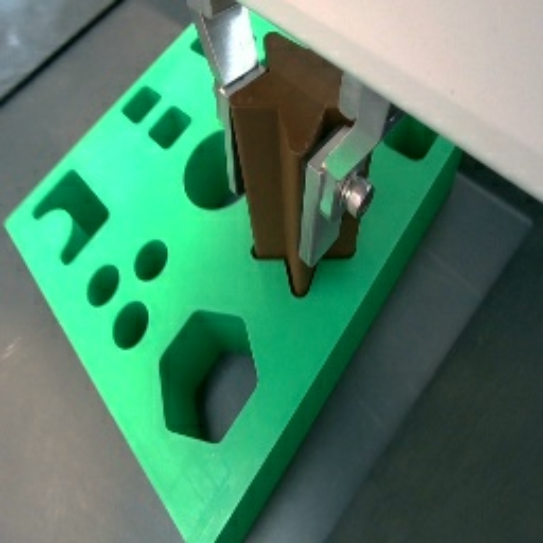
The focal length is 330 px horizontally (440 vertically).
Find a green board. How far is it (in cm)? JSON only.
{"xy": [136, 242], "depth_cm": 19.7}
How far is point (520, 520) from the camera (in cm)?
11.6
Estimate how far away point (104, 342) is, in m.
0.179
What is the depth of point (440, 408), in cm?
16.8
